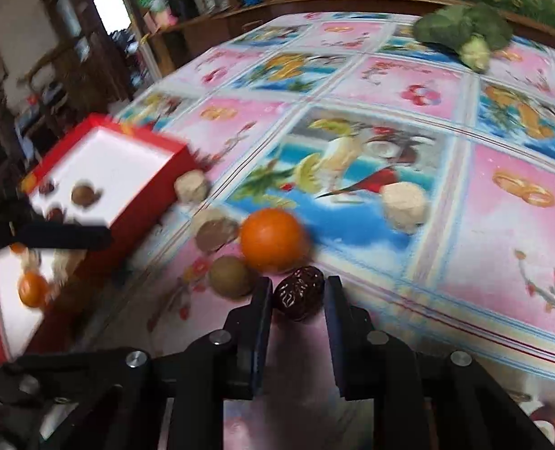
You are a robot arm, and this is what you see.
<question>Farther one, the surface at x=256, y=347 or the dark red date at x=299, y=293?</question>
<answer>The dark red date at x=299, y=293.</answer>
<question>Distance of the brown kiwi at x=232, y=276 from the lens? Write numbers in words.</question>
<answer>Thirteen centimetres.</answer>
<question>I want to know how far the surface at x=227, y=196 is from the camera. Write numbers in words.</question>
<answer>Nineteen centimetres.</answer>
<question>Find the distance between the dark red date at x=299, y=293 and the brown kiwi at x=232, y=276. Write numbers in words.</question>
<answer>Three centimetres.</answer>
<question>What distance is the surface at x=293, y=395 from the camera at? Write numbers in words.</question>
<answer>Eleven centimetres.</answer>
<question>How much is the distance from the surface at x=256, y=347 to the surface at x=293, y=395? Write numbers in words.</question>
<answer>Five centimetres.</answer>
